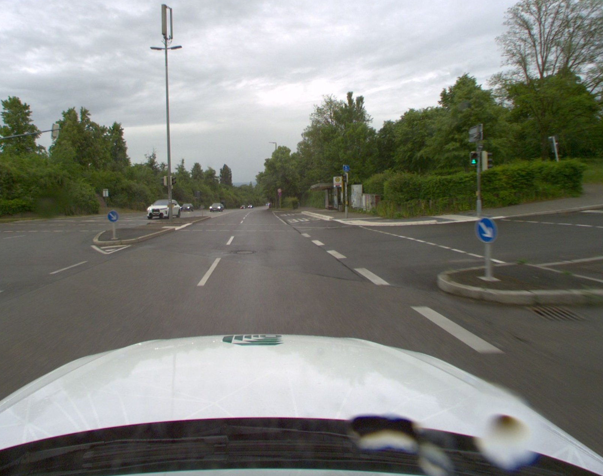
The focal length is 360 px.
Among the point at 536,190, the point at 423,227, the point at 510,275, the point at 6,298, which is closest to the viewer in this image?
the point at 6,298

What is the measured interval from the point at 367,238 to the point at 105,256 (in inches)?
348

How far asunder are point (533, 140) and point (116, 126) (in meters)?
72.8

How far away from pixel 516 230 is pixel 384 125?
24339 millimetres

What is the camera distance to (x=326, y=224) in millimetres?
20970

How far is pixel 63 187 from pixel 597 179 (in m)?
41.2

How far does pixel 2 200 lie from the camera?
26019mm

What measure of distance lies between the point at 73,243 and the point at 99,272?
6470 mm

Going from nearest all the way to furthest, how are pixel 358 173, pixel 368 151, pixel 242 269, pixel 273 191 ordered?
pixel 242 269 < pixel 358 173 < pixel 368 151 < pixel 273 191

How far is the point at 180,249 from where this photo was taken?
1097cm

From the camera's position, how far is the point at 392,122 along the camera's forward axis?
34.1 meters

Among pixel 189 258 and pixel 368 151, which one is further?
pixel 368 151

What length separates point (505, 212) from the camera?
1802 cm

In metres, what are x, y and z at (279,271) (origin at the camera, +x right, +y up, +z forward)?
(-0.53, -0.69, 8.01)

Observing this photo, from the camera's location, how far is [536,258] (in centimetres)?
884

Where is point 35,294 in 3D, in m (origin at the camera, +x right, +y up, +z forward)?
(-4.37, -0.93, 5.51)

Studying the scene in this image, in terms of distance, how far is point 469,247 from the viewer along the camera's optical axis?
10419 mm

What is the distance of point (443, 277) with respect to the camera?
682 cm

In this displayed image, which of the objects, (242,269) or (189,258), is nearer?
(242,269)

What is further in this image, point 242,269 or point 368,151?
point 368,151

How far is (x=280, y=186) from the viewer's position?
56703 millimetres

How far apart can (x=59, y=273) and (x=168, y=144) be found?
1723cm

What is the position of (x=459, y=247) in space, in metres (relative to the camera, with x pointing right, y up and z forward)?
(4.11, -0.19, 10.58)
